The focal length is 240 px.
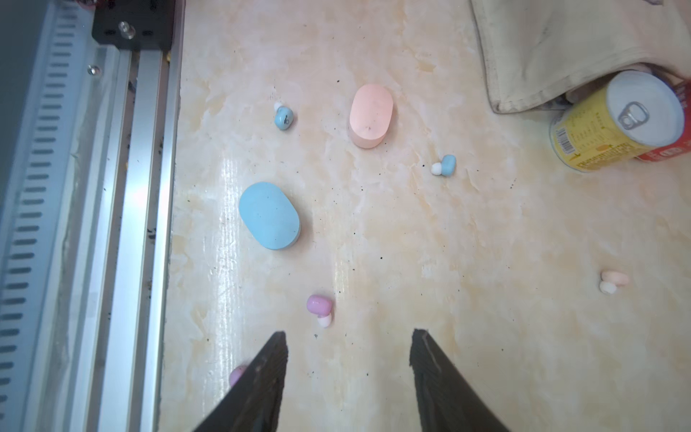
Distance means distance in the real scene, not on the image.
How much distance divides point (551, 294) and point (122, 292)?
398mm

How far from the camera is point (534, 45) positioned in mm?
264

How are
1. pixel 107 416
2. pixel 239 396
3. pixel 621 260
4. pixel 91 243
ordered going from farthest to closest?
pixel 621 260 > pixel 91 243 > pixel 107 416 > pixel 239 396

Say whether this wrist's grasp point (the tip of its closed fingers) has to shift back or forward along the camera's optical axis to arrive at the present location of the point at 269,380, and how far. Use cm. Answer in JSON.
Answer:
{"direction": "back", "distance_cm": 1.7}

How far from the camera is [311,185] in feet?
0.790

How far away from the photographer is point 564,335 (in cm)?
23.5

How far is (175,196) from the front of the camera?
226 mm

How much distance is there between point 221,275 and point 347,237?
0.385 feet

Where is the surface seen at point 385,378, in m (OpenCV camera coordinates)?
(0.033, 0.138, 0.210)

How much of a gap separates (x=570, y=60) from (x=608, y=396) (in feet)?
0.997

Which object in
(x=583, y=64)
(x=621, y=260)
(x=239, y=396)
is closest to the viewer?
(x=239, y=396)

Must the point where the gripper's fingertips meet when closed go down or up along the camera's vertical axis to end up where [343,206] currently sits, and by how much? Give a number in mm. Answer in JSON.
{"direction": "up", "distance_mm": 53}

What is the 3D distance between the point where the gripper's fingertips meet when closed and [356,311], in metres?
0.130

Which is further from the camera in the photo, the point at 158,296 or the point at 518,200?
the point at 518,200

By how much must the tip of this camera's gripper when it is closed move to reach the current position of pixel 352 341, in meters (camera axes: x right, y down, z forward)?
(0.004, 0.059, 0.119)

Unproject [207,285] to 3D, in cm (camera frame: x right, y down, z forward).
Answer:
(-12.2, 6.3, 21.1)

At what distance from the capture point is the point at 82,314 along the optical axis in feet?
0.646

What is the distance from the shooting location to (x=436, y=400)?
78 mm

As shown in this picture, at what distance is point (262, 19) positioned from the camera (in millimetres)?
279

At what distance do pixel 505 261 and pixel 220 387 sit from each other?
0.281m

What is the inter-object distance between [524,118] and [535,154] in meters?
0.044

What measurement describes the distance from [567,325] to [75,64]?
0.545 metres

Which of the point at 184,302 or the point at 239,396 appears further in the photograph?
the point at 184,302

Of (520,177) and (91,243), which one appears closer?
(91,243)

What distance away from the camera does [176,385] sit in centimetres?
19.3

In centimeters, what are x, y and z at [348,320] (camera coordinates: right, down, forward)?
(0.1, 9.4, 21.7)

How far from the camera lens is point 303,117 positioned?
25.6 cm
